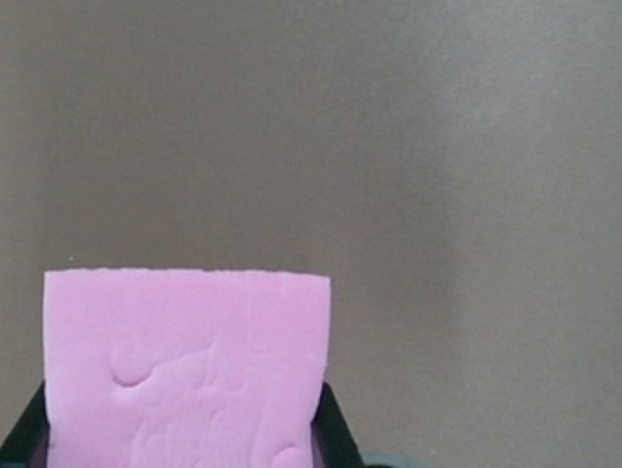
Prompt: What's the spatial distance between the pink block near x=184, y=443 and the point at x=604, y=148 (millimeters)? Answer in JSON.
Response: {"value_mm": 171}

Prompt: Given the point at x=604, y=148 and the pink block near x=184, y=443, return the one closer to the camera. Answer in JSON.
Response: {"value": "pink block near x=184, y=443"}

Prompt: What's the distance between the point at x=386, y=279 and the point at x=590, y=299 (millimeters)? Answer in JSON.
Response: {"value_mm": 63}

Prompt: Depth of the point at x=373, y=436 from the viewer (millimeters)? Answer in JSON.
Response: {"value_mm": 234}

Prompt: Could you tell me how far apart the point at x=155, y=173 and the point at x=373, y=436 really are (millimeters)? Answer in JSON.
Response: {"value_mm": 118}

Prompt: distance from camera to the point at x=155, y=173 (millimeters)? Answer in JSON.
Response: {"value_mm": 257}

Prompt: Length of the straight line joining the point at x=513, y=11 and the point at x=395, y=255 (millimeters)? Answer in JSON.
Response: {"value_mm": 95}

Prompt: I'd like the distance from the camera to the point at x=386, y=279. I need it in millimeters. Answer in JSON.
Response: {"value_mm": 241}

